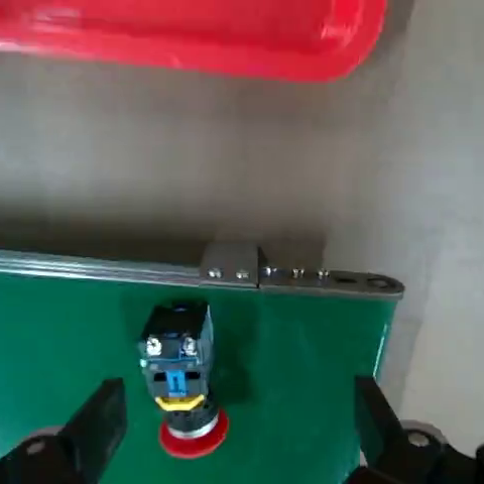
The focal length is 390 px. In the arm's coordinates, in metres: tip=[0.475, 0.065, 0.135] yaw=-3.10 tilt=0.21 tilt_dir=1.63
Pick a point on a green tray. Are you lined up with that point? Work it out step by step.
Green tray: at (31, 342)
Going straight down, the gripper lands at: (248, 306)
Gap right in the image ≈ -0.124 m
Gap up in the image ≈ -0.023 m
Image right, in the arm's axes = (cos(yaw), sin(yaw)) = (cos(-3.10), sin(-3.10)) = (-0.999, -0.042)
Image up, in the arm's axes = (-sin(yaw), cos(yaw)) = (0.042, -0.999)
Move = gap right * image right + gap up * image up = -0.124 * (-0.999, -0.042) + (-0.023) * (0.042, -0.999) = (0.123, 0.028) m
Goal = tip + move = (0.475, 0.065) + (0.123, 0.028) = (0.598, 0.093) m
Length of the move = sqrt(0.123^2 + 0.028^2) = 0.126 m
Lined up (within 0.02 m)? 0.126 >= 0.02, so no
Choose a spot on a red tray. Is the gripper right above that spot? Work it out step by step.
Red tray: at (281, 39)
Going straight down, the gripper lands at: (248, 306)
Gap right in the image ≈ 0.020 m
Gap up in the image ≈ 0.141 m
Image right, in the arm's axes = (cos(yaw), sin(yaw)) = (cos(-3.10), sin(-3.10)) = (-0.999, -0.042)
Image up, in the arm's axes = (-sin(yaw), cos(yaw)) = (0.042, -0.999)
Move = gap right * image right + gap up * image up = 0.020 * (-0.999, -0.042) + 0.141 * (0.042, -0.999) = (-0.014, -0.142) m
Goal = tip + move = (0.475, 0.065) + (-0.014, -0.142) = (0.461, -0.077) m
Length of the move = sqrt((-0.014)^2 + (-0.142)^2) = 0.143 m
Lined up (within 0.02 m)? 0.143 >= 0.02, so no
